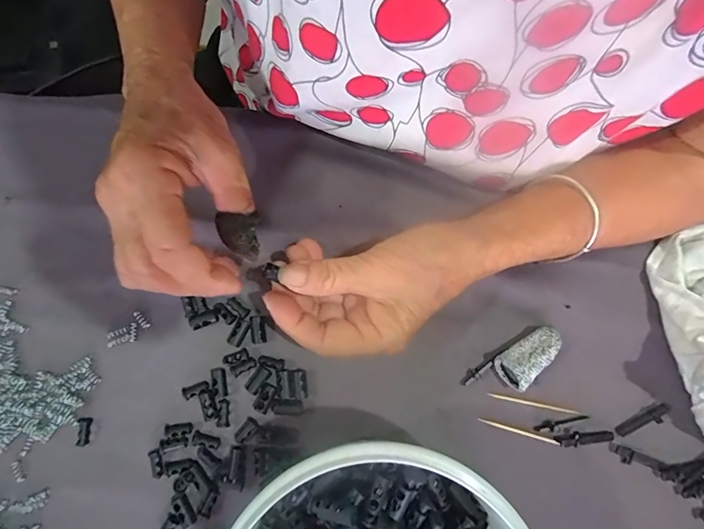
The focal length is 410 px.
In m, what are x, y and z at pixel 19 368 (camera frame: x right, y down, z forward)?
(-0.222, 0.069, 0.271)

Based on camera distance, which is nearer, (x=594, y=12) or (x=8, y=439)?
(x=594, y=12)

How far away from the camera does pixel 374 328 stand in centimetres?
23.1

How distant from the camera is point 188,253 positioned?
0.19 metres

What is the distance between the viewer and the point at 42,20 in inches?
18.86

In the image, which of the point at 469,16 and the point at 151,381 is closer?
the point at 469,16

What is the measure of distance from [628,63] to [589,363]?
0.620ft

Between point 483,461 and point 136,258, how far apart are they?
243mm

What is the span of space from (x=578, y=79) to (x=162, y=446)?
318 millimetres

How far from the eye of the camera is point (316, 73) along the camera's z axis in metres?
0.23

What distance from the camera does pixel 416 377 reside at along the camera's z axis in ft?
0.91

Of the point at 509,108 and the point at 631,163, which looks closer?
the point at 509,108

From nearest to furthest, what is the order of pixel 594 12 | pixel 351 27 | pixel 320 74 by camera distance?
pixel 594 12
pixel 351 27
pixel 320 74

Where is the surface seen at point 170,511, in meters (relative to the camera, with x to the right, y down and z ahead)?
(-0.114, 0.155, 0.255)

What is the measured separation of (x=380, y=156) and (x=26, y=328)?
0.27 meters

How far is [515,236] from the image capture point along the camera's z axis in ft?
0.78

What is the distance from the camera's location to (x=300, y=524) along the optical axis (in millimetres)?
218

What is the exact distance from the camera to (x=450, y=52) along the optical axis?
0.20 metres

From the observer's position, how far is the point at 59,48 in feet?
1.55

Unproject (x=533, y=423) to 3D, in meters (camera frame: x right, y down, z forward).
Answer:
(0.121, 0.106, 0.271)

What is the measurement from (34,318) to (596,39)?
365mm

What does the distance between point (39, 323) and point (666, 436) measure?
1.405ft

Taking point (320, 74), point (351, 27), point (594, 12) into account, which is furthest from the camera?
point (320, 74)
